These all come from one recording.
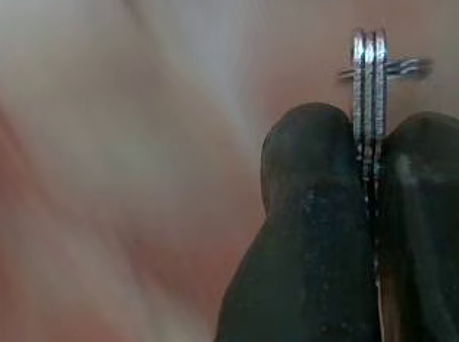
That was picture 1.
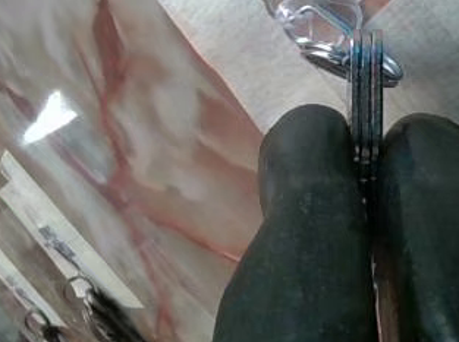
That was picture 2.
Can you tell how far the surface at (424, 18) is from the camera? Roughly 3.9 inches.
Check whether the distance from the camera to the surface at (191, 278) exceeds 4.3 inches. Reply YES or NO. YES
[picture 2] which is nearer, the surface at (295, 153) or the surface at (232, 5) The surface at (295, 153).
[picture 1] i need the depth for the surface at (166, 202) The camera is 5.6 inches from the surface at (166, 202).
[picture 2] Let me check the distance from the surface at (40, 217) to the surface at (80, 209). Just about 2.7 inches.
